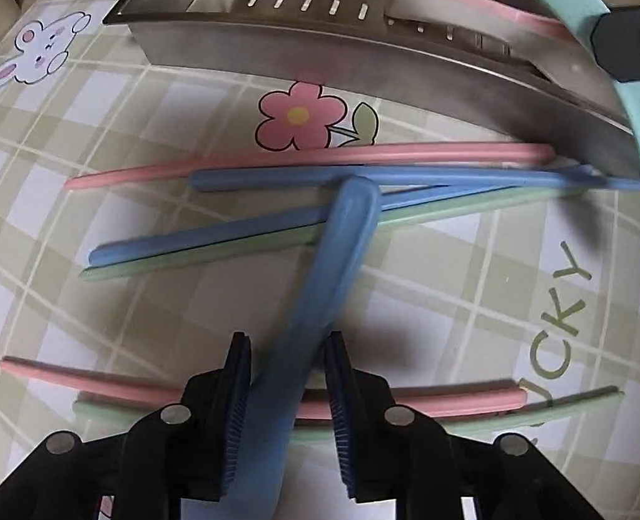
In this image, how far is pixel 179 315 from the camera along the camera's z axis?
0.455 feet

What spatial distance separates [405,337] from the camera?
133 mm

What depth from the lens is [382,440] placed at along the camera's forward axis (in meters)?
0.076

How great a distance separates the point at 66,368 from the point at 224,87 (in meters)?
0.147

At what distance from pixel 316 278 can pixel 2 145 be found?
0.688ft

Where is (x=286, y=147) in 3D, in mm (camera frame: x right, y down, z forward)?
(-14, -47, 155)

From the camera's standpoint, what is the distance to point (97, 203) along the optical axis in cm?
15.3

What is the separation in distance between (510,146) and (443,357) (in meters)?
0.093

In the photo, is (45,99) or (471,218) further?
(45,99)

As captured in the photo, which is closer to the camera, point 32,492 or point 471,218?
point 32,492

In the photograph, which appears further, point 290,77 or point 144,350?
point 290,77

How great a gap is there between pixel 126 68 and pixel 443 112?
0.550 feet

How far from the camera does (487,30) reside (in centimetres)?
14.9

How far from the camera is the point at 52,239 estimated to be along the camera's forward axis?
150 mm

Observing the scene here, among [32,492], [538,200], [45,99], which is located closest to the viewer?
[32,492]

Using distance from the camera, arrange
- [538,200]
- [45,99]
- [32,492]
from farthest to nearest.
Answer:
[45,99] → [538,200] → [32,492]

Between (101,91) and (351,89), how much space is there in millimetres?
136

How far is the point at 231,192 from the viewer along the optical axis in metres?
0.151

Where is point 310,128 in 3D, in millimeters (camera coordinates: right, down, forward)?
(-3, -56, 157)

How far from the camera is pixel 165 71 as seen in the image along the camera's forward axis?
0.172 m

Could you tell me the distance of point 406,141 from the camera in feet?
0.504

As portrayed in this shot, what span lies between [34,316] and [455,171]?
7.63 inches

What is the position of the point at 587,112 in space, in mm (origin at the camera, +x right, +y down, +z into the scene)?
(103, -53, 112)
